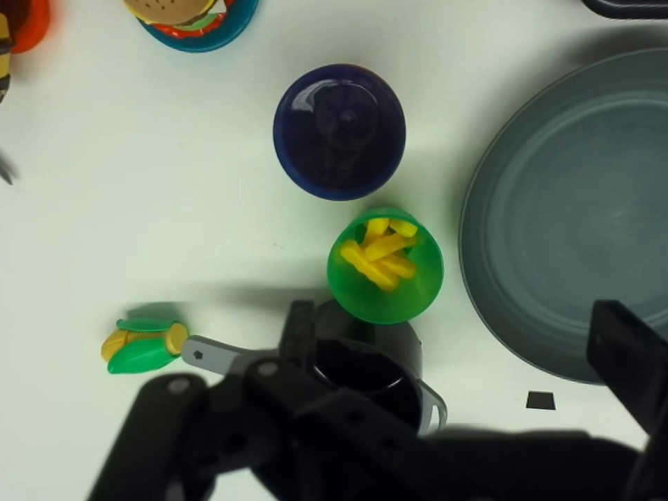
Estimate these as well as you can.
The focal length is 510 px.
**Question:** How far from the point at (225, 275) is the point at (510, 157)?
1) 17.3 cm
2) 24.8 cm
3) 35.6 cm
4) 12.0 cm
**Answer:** 2

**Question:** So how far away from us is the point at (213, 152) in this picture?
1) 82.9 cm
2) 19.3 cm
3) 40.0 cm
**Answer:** 3

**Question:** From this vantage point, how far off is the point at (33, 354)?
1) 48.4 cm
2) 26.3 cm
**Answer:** 1

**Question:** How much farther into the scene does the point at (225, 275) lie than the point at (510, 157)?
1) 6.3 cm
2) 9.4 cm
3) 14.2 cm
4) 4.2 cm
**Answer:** 1

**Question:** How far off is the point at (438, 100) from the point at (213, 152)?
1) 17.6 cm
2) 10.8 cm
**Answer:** 1

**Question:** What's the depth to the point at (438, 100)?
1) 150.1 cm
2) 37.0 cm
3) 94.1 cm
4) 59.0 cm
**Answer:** 2

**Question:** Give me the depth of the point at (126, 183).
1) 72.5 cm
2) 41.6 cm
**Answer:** 2

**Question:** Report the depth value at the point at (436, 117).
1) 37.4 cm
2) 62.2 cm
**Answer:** 1

